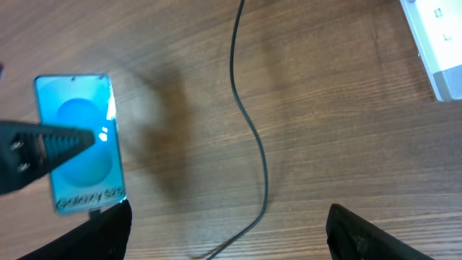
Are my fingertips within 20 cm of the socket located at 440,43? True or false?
false
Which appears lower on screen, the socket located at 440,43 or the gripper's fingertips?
the gripper's fingertips
